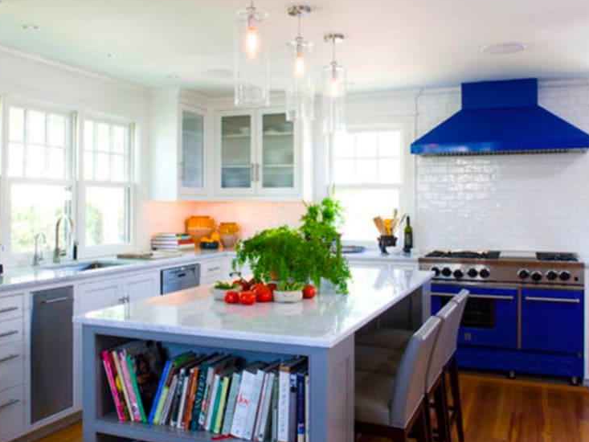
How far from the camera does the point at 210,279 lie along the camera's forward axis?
18.4 feet

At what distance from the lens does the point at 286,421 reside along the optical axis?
7.02 ft

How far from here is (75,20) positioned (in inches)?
148

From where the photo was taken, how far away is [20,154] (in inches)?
179

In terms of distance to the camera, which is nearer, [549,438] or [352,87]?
[549,438]

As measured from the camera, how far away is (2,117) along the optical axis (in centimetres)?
432

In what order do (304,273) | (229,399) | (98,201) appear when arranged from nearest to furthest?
(229,399), (304,273), (98,201)

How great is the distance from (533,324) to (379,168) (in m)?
2.11

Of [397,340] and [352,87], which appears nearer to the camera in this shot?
[397,340]

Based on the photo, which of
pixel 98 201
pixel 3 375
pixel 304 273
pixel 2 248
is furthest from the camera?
pixel 98 201

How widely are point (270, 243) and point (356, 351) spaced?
76 cm

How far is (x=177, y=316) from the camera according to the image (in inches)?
95.6

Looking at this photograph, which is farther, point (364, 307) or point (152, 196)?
point (152, 196)

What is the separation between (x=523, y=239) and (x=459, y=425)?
2.47 meters

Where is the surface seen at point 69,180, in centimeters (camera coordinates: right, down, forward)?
(-181, -33, 495)

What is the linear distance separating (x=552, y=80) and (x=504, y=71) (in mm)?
635

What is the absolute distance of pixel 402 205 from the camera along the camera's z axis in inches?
233

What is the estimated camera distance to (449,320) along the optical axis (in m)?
2.93

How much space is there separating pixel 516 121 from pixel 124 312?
3878mm

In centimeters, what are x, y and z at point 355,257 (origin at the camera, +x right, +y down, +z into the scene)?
(54, 32, 539)

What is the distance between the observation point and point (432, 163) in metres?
5.80

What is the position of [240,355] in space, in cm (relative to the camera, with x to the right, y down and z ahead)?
(-22, 55, 247)

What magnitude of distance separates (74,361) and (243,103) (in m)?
2.17
